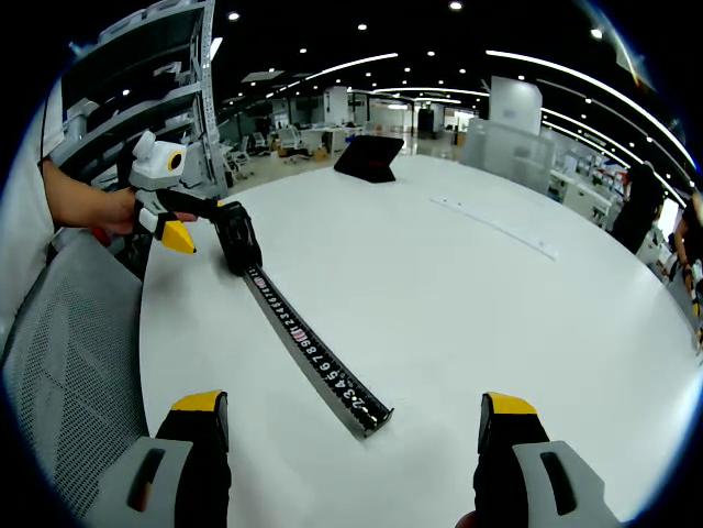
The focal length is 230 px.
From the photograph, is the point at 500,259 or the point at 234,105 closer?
the point at 500,259

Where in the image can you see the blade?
(314, 355)

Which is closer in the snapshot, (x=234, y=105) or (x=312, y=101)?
(x=234, y=105)

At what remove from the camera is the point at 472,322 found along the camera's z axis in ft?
0.694

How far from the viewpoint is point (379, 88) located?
4.669 meters

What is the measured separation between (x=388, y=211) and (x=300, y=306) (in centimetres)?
25.6

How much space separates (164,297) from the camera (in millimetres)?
250

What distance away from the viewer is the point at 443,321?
0.215m

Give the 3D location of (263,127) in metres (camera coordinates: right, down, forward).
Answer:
(-2.343, -3.865, 4.652)

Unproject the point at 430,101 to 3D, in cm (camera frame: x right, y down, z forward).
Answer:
(192.4, -457.2, 448.1)

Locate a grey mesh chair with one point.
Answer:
(69, 362)

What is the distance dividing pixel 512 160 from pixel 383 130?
5.081m

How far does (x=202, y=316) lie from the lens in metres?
0.224

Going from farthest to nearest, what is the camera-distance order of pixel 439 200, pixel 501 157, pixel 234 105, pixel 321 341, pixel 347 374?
pixel 234 105, pixel 501 157, pixel 439 200, pixel 321 341, pixel 347 374

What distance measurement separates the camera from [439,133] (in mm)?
4704

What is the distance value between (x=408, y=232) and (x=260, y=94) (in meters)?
6.428

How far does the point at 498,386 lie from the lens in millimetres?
156

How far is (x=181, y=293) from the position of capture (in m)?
0.256

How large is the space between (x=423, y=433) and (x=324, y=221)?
1.109 ft
